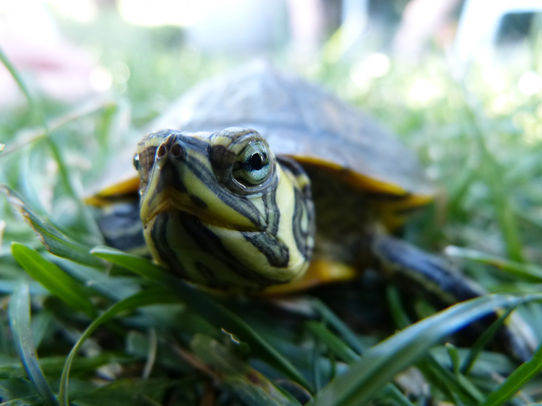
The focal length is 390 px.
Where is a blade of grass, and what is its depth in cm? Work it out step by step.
Position in the image: (203, 308)
Edge pixels: (96, 247), (309, 385)
Apparent size = sqrt((309 - 96)^2 + (385 - 247)^2) = 254 px
Physical size ≈ 3.4 cm
Distance from the camera = focal length * physical size / apparent size = 390 * 3.4 / 254 = 5.2 cm
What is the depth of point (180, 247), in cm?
4.8
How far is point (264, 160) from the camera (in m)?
0.050
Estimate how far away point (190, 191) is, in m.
0.044
